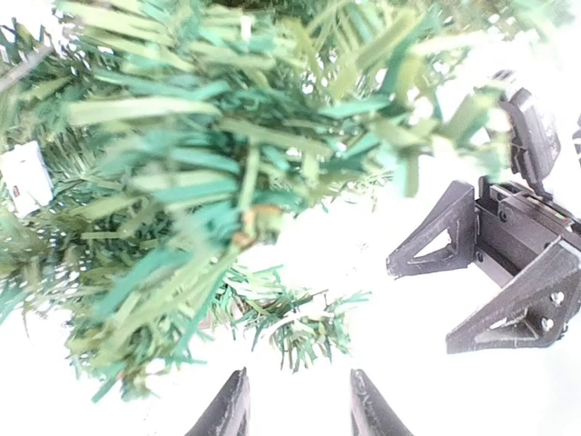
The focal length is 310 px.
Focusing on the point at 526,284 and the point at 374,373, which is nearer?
the point at 526,284

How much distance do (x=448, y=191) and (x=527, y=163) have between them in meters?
0.068

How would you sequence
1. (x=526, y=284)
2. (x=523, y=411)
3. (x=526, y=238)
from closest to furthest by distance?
(x=526, y=284) < (x=526, y=238) < (x=523, y=411)

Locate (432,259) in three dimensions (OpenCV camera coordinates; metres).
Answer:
(0.093, 0.024, 0.194)

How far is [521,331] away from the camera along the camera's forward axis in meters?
0.129

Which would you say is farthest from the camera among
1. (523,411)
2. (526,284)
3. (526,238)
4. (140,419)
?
(523,411)

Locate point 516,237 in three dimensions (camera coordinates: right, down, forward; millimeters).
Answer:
(135, 8, 155)

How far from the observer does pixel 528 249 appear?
14.6 centimetres

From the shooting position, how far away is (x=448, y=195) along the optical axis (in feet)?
0.608

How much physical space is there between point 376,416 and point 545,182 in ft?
0.537

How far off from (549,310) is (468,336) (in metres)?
0.052

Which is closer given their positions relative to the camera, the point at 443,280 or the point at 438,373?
the point at 438,373

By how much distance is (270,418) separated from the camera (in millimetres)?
215

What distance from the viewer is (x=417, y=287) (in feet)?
1.102

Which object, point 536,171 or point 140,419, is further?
point 140,419

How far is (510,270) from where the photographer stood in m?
0.166

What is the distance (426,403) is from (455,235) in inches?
7.14

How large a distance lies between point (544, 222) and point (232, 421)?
0.173m

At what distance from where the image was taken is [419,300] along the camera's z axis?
325mm

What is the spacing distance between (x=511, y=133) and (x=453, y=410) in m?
0.276

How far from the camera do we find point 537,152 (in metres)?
0.110

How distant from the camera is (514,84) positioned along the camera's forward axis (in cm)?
9.8

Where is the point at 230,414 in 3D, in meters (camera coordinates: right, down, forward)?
(-0.017, 0.049, 0.067)
